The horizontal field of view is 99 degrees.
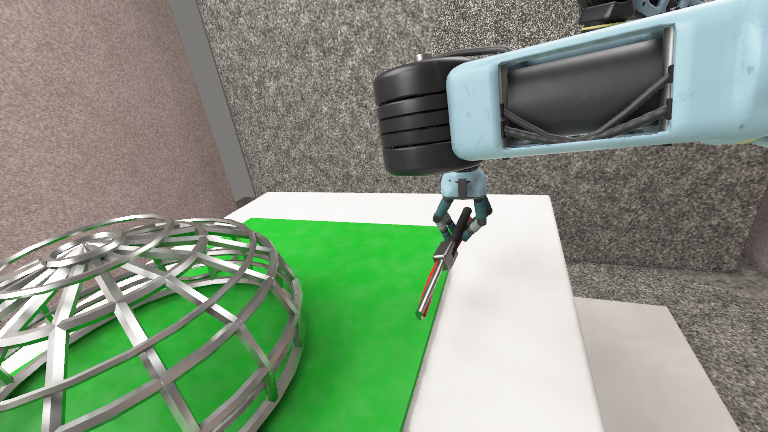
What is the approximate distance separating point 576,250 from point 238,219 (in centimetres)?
184.0

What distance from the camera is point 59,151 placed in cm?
185.9

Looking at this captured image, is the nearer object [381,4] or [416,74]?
[416,74]

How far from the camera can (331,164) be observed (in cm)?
225.9

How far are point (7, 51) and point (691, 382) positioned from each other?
3.38m

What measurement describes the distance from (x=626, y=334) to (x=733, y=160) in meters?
0.96

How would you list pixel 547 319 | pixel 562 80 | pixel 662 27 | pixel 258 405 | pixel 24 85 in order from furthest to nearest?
pixel 24 85, pixel 547 319, pixel 258 405, pixel 562 80, pixel 662 27

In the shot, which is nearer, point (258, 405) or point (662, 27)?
point (662, 27)

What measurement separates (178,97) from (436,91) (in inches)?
113.75

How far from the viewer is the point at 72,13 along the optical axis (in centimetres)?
189.1

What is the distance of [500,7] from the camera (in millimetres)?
1570

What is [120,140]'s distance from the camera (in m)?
2.15

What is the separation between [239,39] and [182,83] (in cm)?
78.4

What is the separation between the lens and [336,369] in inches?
20.35

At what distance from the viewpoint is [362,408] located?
1.485ft

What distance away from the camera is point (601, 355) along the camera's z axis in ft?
4.49

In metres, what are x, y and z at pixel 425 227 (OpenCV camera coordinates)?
(0.115, 0.032, 0.916)

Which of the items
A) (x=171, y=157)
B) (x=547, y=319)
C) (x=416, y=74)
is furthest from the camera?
(x=171, y=157)

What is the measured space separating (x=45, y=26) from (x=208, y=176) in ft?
4.15

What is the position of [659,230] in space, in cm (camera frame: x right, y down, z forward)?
(146.7, 7.7, 175.7)

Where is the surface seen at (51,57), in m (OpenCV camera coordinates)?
(-1.827, -0.871, 1.812)

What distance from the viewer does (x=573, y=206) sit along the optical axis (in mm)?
1850

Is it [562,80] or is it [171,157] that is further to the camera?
[171,157]
